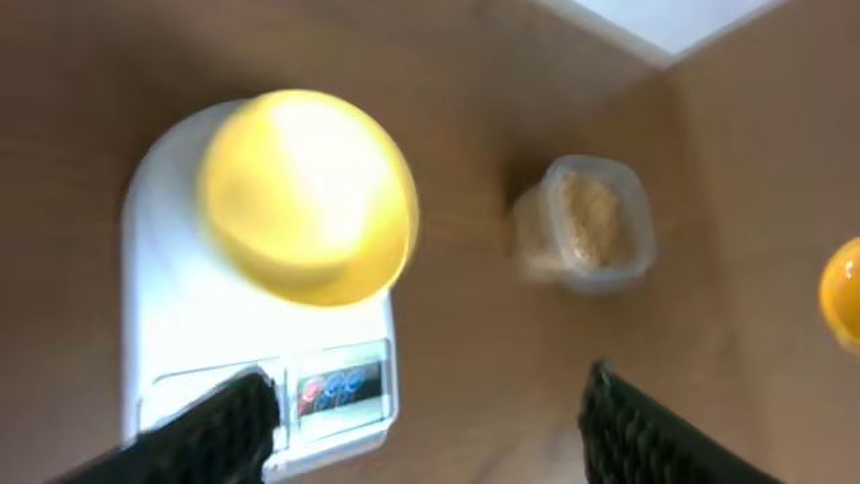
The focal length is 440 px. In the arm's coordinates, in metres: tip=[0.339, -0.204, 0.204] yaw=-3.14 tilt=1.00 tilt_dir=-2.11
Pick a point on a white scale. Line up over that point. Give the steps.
White scale: pixel (176, 335)
Spot straight below the gripper: (202, 396)
Offset right in the picture ~ -0.023 m
Offset up in the picture ~ 0.030 m
Picture right, in the arm's axes = (cos(yaw), sin(yaw)) = (cos(-3.14), sin(-3.14)) = (-1.000, -0.002)
Picture up, in the arm's axes = (-sin(yaw), cos(yaw)) = (0.002, -1.000)
Move = offset right * picture right + offset up * picture up = -0.023 * (-1.000, -0.002) + 0.030 * (0.002, -1.000) = (0.023, -0.030) m
Target = tip + move = (0.339, -0.204) + (0.023, -0.030) = (0.362, -0.234) m
Length of the move = sqrt(0.023**2 + (-0.030)**2) = 0.038 m
Lined up before the move (within 0.02 m)? 0.038 >= 0.02, so no
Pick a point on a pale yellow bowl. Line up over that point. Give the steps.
Pale yellow bowl: pixel (308, 195)
Spot straight below the gripper: (202, 396)
Offset right in the picture ~ 0.030 m
Offset up in the picture ~ 0.119 m
Picture right, in the arm's axes = (cos(yaw), sin(yaw)) = (cos(-3.14), sin(-3.14)) = (-1.000, -0.002)
Picture up, in the arm's axes = (-sin(yaw), cos(yaw)) = (0.002, -1.000)
Move = offset right * picture right + offset up * picture up = 0.030 * (-1.000, -0.002) + 0.119 * (0.002, -1.000) = (-0.030, -0.119) m
Target = tip + move = (0.339, -0.204) + (-0.030, -0.119) = (0.309, -0.323) m
Length of the move = sqrt((-0.030)**2 + (-0.119)**2) = 0.123 m
Lined up before the move (within 0.02 m)? 0.123 >= 0.02, so no
